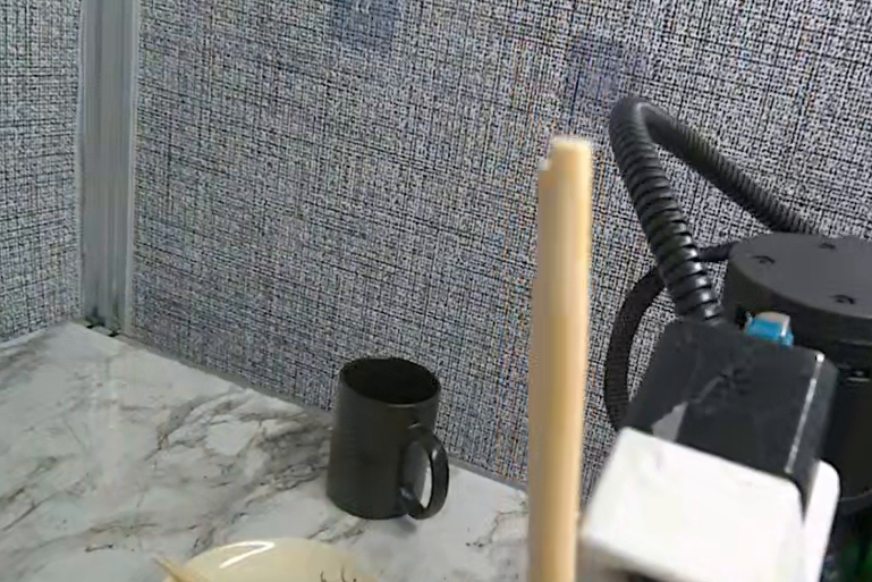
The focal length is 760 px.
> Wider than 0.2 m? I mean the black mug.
Nope
